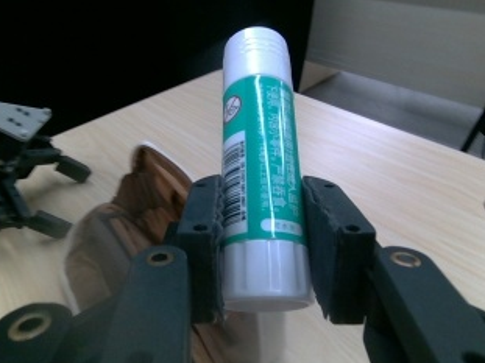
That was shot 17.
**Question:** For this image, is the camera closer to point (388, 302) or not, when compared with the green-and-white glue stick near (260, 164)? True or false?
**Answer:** true

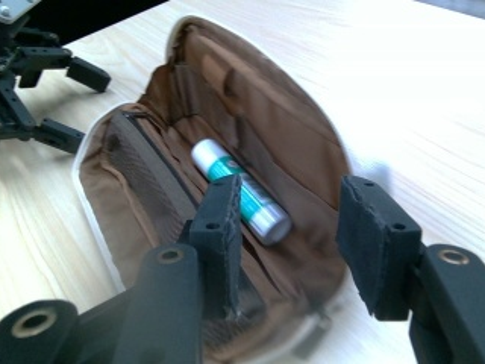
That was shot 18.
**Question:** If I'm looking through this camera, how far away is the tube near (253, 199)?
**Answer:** About 211 millimeters.

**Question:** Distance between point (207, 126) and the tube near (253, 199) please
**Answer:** Looks like 90 millimeters.

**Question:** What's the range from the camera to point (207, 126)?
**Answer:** Looks like 271 millimeters.

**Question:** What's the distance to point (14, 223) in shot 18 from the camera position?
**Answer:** It's roughly 268 millimeters from the lens.

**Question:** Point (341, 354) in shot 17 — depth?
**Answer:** 263 millimeters or so.

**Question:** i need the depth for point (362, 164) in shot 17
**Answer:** Roughly 452 millimeters.

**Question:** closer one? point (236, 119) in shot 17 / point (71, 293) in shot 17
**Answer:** The nearer one is point (236, 119) in shot 17.

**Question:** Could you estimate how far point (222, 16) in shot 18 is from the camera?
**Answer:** Looks like 459 millimeters.

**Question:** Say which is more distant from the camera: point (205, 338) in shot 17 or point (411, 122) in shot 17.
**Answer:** point (411, 122) in shot 17

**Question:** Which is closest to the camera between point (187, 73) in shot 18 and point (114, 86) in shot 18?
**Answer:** I'd say point (187, 73) in shot 18.

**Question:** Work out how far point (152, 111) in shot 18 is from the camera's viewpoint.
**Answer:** Looks like 276 millimeters.

